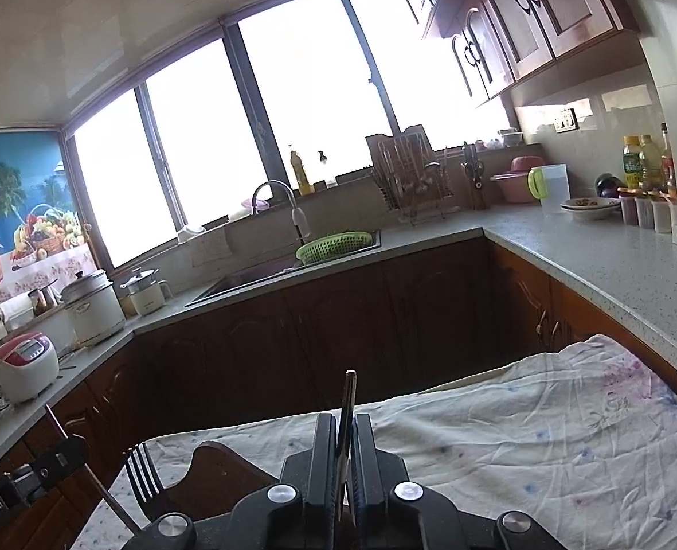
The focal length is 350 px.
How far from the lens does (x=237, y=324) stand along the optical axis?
1255 mm

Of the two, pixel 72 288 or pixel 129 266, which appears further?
pixel 129 266

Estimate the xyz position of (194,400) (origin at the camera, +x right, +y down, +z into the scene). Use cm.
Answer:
(-63.0, 52.6, 137.5)

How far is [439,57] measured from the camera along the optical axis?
1.554 metres

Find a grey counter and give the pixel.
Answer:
(645, 293)

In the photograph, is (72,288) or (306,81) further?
(306,81)

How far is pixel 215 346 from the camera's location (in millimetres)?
1289

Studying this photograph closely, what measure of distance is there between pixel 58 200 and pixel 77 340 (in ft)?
3.272

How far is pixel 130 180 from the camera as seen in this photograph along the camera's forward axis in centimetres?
191.7

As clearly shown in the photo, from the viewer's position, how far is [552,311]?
2.185ft

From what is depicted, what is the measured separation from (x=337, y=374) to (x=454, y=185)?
914 millimetres

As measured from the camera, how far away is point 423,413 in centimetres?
38.8

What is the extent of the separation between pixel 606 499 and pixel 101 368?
145.1 centimetres

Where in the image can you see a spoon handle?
(349, 392)

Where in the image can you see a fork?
(141, 469)

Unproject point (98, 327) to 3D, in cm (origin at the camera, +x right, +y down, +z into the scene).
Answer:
(-106.8, 19.1, 129.8)

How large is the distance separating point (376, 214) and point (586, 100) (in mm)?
1055

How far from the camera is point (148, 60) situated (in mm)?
1661

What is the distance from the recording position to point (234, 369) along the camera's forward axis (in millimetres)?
1310

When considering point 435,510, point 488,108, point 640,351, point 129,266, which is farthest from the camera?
point 129,266
